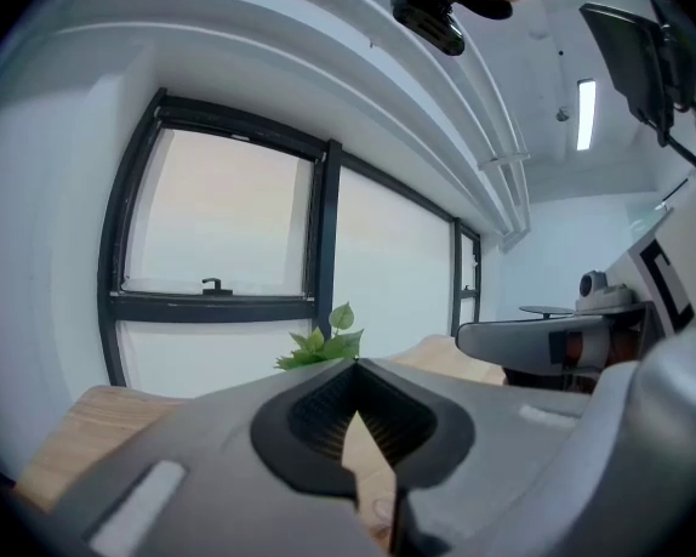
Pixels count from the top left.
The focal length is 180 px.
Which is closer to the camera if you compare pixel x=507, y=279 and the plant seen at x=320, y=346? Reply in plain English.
The plant seen at x=320, y=346, it seems.
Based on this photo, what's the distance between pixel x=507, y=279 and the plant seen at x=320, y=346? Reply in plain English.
They're about 3.51 metres apart.
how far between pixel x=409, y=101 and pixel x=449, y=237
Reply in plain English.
Best guess: 1.38 metres.
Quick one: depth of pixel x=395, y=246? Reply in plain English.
Somewhere near 1.22 metres.
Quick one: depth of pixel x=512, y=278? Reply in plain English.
The depth is 2.46 metres.
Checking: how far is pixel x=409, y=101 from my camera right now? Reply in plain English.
That's 0.70 metres.
